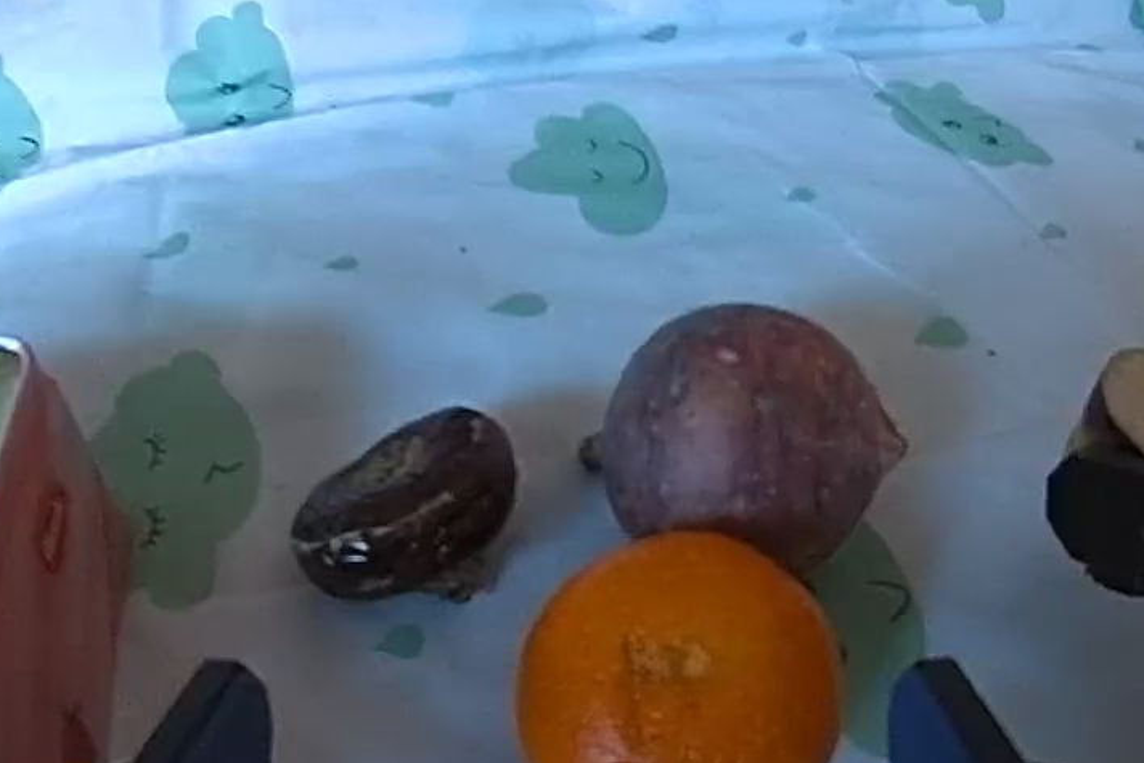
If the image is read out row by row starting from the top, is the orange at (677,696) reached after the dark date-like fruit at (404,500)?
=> Yes.
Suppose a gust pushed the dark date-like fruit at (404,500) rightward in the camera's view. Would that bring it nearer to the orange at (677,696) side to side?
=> Yes.
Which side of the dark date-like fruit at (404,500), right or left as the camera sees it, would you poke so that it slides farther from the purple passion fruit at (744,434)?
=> Right.
